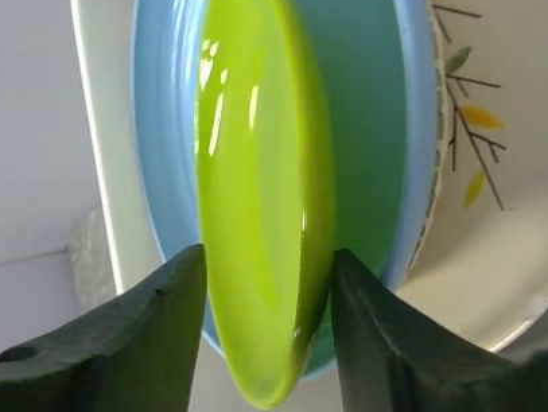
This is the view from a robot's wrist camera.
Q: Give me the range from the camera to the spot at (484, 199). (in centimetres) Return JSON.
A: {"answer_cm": 16.1}
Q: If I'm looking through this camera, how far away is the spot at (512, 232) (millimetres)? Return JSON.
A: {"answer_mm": 154}
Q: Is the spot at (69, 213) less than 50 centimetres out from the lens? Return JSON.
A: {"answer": false}
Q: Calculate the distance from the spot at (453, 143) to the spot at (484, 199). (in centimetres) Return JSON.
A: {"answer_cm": 2.1}
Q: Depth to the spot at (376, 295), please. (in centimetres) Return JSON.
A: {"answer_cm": 10.5}
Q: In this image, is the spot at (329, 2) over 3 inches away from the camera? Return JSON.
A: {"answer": true}
